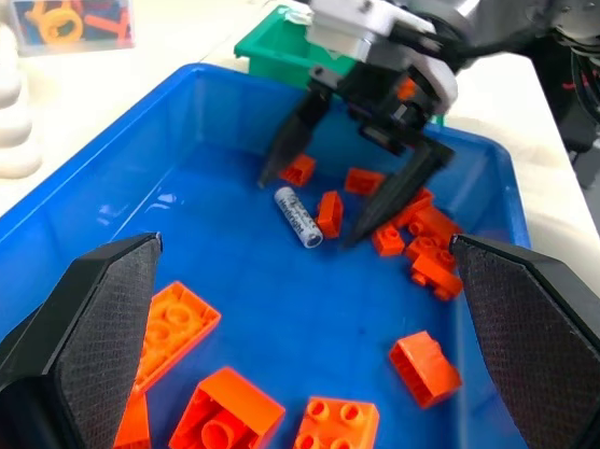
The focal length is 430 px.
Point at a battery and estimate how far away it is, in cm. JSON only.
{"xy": [297, 216], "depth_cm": 26.6}
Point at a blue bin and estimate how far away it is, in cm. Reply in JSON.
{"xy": [194, 96], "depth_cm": 31.2}
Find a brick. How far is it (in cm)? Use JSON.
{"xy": [330, 214], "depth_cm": 27.0}
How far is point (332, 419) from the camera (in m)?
0.175
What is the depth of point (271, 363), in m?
0.206
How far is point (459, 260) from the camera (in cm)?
10.1
